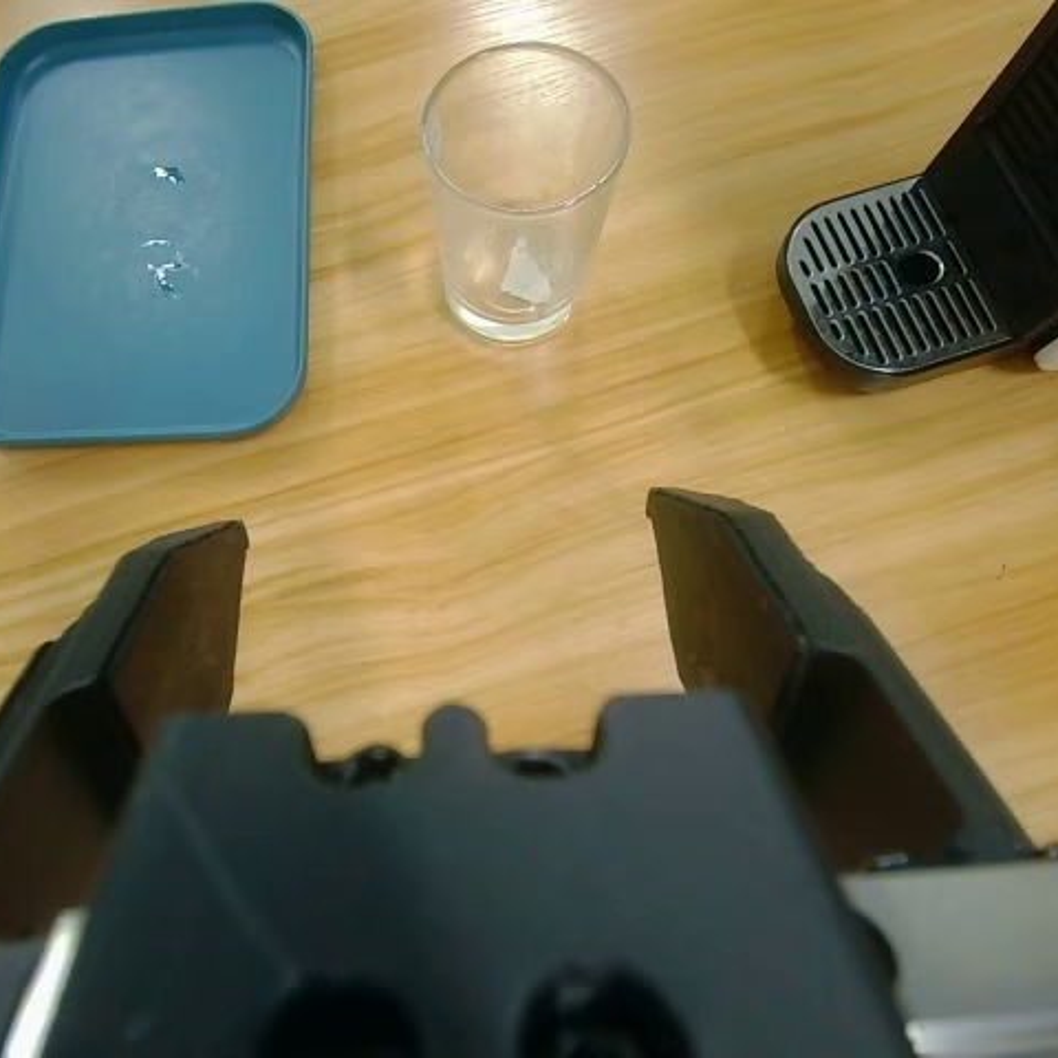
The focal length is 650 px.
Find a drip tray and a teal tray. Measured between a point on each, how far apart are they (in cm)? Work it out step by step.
Drip tray: at (884, 278), depth ≈ 26.9 cm
Teal tray: at (137, 221), depth ≈ 32.0 cm
Difference across the image ≈ 33.6 cm
Depth difference = 32.0 - 26.9 = 5.1 cm
Distance = √(difference across the image² + depth difference²) = √(33.6² + 5.1²) = 34.0 cm
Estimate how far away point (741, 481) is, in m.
0.280
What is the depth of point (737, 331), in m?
0.294
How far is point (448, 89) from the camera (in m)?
0.238
